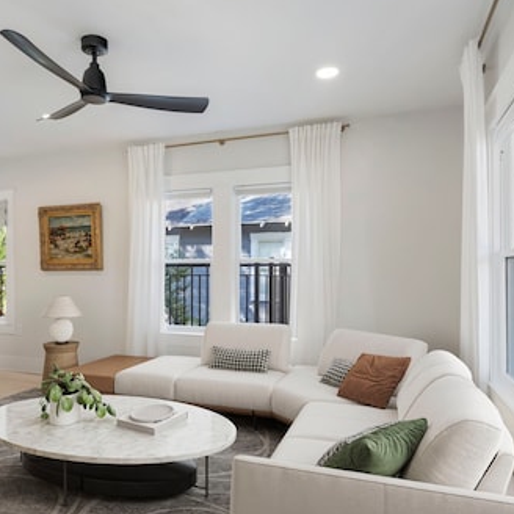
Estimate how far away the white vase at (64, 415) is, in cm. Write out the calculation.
Opposite edges: (46, 411), (82, 411)
Real span: about 20.6 cm
Apparent span = 82 - 46 = 36 px
Focal length: about 480 px
Distance = focal length * real span / apparent span = 480 * 20.6 / 36 = 274.7 cm
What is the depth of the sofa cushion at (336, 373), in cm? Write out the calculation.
Opposite edges: (345, 358), (328, 386)
Real span: about 24.5 cm
Apparent span = sqrt((345 - 328)^2 + (386 - 358)^2) = 33 px
Distance = focal length * real span / apparent span = 480 * 24.5 / 33 = 356.4 cm
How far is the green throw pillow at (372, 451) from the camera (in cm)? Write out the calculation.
Opposite edges: (317, 461), (418, 446)
Real span: about 37.0 cm
Apparent span = sqrt((418 - 317)^2 + (461 - 446)^2) = 102 px
Distance = focal length * real span / apparent span = 480 * 37.0 / 102 = 174.1 cm
